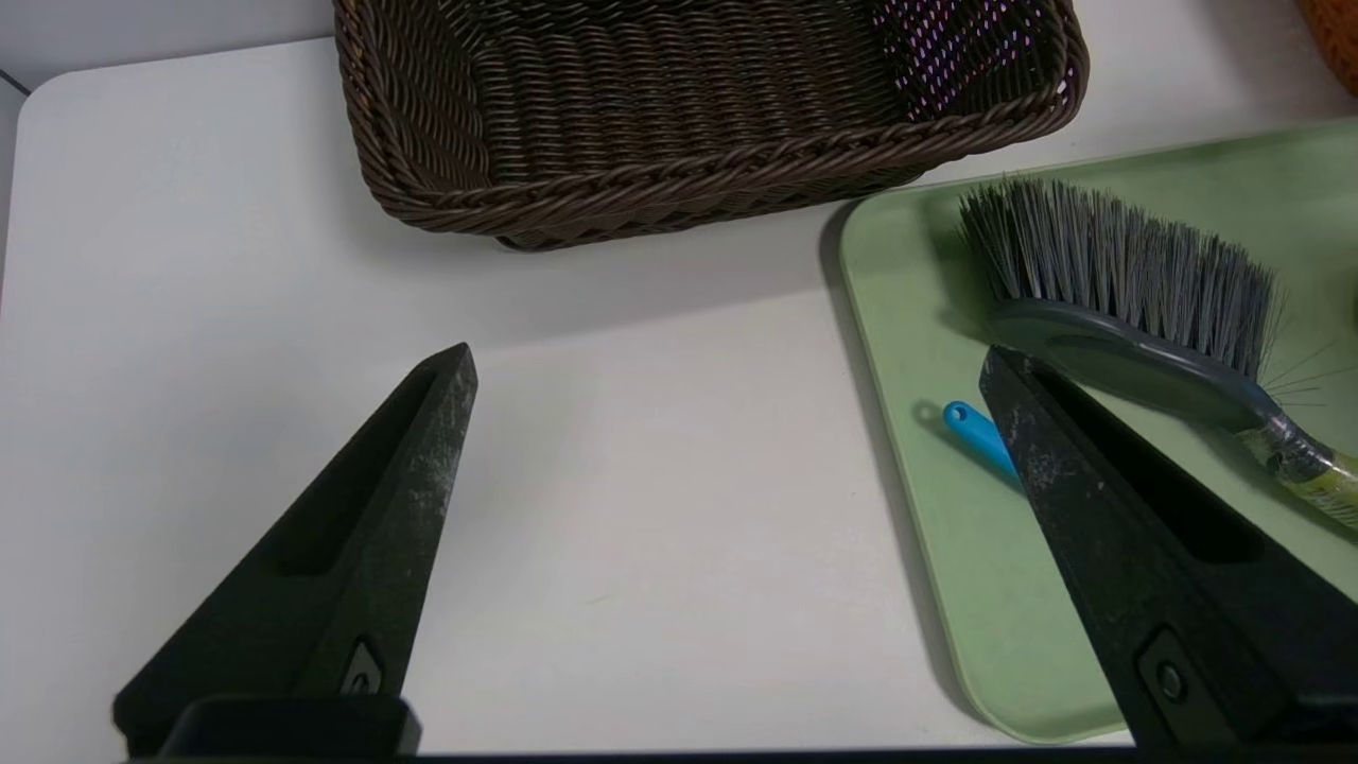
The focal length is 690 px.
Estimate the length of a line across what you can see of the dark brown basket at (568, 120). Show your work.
Physical size ≈ 28.3 cm
Edge pixels: (351, 124), (1063, 124)
Size in pixels = 1063 - 351 = 712 px
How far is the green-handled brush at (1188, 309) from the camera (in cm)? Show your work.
Physical size ≈ 8.3 cm
Edge pixels: (1140, 402), (1224, 242)
Size in pixels = sqrt((1224 - 1140)^2 + (402 - 242)^2) = 181 px
Distance = focal length * physical size / size in pixels = 690 * 8.3 / 181 = 31.6 cm
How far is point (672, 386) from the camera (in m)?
0.341
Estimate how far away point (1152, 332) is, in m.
0.308
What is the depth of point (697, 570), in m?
0.315
